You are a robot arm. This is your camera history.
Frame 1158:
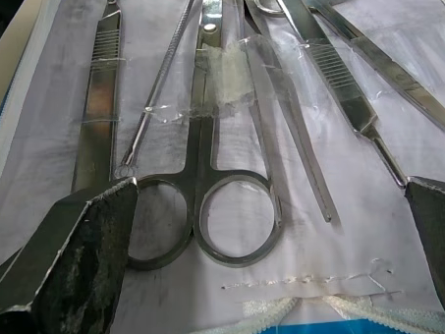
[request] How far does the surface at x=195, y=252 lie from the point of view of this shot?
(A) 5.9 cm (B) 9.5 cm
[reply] (B) 9.5 cm
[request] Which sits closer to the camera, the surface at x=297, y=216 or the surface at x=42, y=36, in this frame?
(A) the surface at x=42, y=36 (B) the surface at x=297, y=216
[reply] (B) the surface at x=297, y=216
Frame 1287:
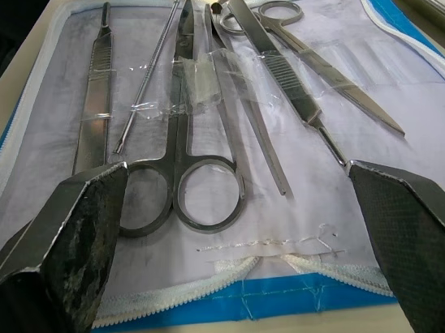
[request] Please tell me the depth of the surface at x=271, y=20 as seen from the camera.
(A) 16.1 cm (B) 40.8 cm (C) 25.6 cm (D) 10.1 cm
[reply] (A) 16.1 cm
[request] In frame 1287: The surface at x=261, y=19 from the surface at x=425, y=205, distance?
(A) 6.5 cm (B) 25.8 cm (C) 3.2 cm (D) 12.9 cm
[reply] (D) 12.9 cm
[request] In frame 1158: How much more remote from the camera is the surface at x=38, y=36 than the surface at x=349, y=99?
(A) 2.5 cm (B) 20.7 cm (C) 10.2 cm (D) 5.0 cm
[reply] (A) 2.5 cm
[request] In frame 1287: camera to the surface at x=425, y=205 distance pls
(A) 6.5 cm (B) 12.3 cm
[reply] (A) 6.5 cm
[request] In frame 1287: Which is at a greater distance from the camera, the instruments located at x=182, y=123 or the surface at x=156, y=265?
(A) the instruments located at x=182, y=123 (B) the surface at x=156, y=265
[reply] (A) the instruments located at x=182, y=123
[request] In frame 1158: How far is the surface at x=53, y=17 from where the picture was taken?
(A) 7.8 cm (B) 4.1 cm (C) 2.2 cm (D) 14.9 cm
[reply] (D) 14.9 cm
